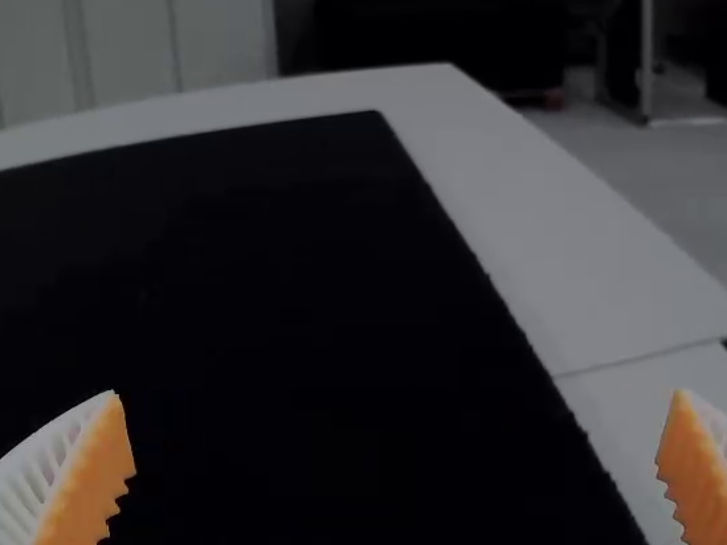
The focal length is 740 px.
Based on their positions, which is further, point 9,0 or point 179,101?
point 9,0

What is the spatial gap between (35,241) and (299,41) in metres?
3.483

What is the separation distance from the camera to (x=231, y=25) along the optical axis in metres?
3.294

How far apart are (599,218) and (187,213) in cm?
37.6

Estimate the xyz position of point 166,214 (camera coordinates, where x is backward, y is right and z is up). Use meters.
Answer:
(-0.645, -0.180, 0.053)

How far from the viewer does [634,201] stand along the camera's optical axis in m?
2.472

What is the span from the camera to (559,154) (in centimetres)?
78.5

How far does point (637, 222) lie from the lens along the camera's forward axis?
2.095ft

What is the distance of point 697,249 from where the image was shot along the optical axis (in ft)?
7.067

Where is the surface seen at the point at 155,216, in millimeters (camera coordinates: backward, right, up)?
(-646, -190, 52)

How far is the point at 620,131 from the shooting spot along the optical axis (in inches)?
123.03

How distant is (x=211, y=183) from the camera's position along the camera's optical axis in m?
0.707

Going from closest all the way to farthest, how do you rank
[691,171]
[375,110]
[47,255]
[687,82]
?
[47,255], [375,110], [691,171], [687,82]

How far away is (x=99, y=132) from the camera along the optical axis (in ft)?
3.077

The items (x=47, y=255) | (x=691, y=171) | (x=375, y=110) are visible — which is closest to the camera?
(x=47, y=255)

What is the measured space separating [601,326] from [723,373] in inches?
3.92

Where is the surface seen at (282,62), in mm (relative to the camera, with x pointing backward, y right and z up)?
(-3918, -454, 1173)

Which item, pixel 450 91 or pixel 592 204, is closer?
pixel 592 204

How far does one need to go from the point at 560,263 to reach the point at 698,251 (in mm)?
1816

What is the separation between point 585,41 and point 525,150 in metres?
3.282

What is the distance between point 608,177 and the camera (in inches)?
104.60

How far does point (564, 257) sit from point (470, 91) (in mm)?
483
